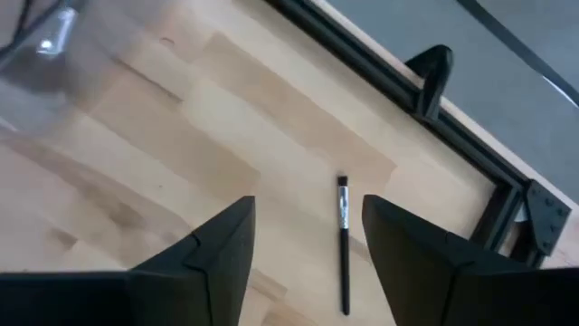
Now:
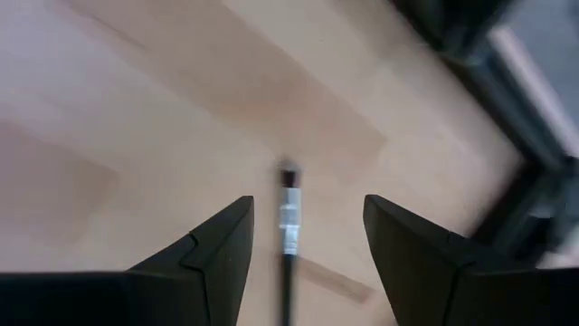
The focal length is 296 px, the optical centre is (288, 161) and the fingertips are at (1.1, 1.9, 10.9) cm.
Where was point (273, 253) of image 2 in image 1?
[336, 227]
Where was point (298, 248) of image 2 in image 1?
[348, 226]
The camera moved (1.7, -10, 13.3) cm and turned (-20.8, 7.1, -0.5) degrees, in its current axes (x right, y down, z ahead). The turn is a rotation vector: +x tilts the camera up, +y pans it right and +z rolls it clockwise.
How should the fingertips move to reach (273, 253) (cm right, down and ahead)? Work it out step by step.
Same point in image 1: (336, 227)
Lens distortion: small
Without the rotation = (336, 227) rotated by (20.8, -7.1, 0.5) degrees = (298, 118)
Disparity in y = 118 - 253 = -135 px
Pixels from centre = 118 - 161 = -43 px
Depth = (focal length · move down - pixels from centre · move ahead) / disparity = (296 · (-10) - (-43) · 13.3) / (-135) = (-2960 - (-571.9)) / (-135) = -2388.1 / (-135) = 17.7 cm
Right of the camera = (x - centre x) · depth / focal length = (273 - 288) · 17.7 / 296 = -0.9 cm
Down from the camera = (y - centre y) · depth / focal length = (253 - 161) · 17.7 / 296 = 5.5 cm
From the fingertips = (right, down, depth) - fingertips = (-0.9, 5.5, 17.7) - (1.1, 1.9, 10.9) = (-2.0, 3.6, 6.8) cm
Between the fingers? no
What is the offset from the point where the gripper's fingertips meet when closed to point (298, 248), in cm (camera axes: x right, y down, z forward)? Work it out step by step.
Same point in image 1: (348, 226)
Lens distortion: small
Without the rotation = (348, 226) rotated by (20.8, -7.1, 0.5) degrees = (310, 117)
Disparity in y = 117 - 248 = -131 px
Pixels from centre = 117 - 161 = -44 px
Depth = (focal length · move down - pixels from centre · move ahead) / disparity = (296 · (-10) - (-44) · 13.3) / (-131) = (-2960 - (-585.2)) / (-131) = -2374.8 / (-131) = 18.1 cm
Right of the camera = (x - centre x) · depth / focal length = (298 - 288) · 18.1 / 296 = 0.6 cm
Down from the camera = (y - centre y) · depth / focal length = (248 - 161) · 18.1 / 296 = 5.3 cm
From the fingertips = (right, down, depth) - fingertips = (0.6, 5.3, 18.1) - (1.1, 1.9, 10.9) = (-0.5, 3.4, 7.2) cm
Between the fingers? no
